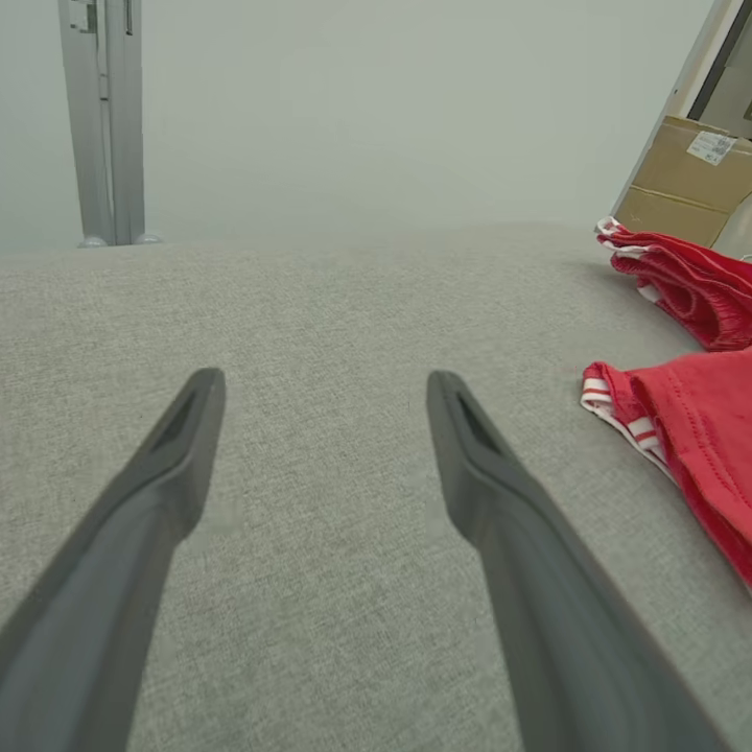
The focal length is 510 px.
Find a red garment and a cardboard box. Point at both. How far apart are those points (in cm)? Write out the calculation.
Red garment: at (738, 306), depth: about 34.5 cm
Cardboard box: at (706, 168), depth: about 111.9 cm
Gap across the image: about 71.6 cm
Depth gap = 111.9 - 34.5 = 77.4 cm
Total distance = sqrt(gap across the image^2 + depth gap^2) = sqrt(71.6^2 + 77.4^2) = 105.4 cm
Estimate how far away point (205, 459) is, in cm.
8.7
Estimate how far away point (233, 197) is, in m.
0.687
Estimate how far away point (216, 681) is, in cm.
14.6
